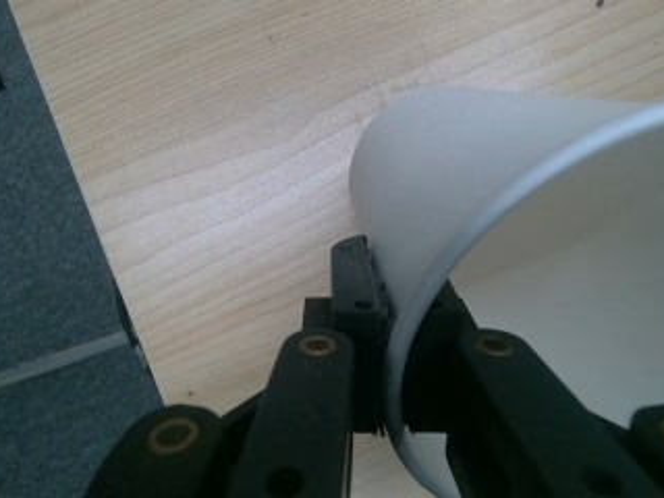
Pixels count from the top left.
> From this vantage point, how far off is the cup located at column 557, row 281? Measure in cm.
16.0 cm
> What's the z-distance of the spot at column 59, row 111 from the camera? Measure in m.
0.209 m
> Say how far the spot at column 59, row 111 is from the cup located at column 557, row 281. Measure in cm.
22.7 cm
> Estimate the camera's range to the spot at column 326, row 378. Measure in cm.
6.6 cm
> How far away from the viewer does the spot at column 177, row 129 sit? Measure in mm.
206 mm
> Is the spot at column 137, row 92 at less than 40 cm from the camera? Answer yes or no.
Yes
